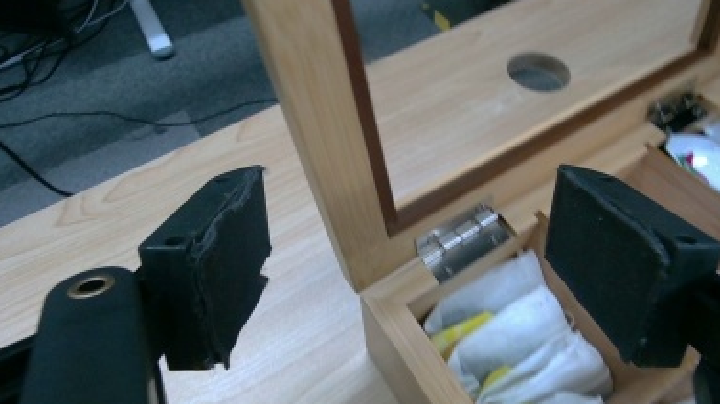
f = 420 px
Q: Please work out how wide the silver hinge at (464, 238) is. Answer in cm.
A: 1.8 cm
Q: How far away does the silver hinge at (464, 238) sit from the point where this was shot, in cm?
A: 16.5 cm
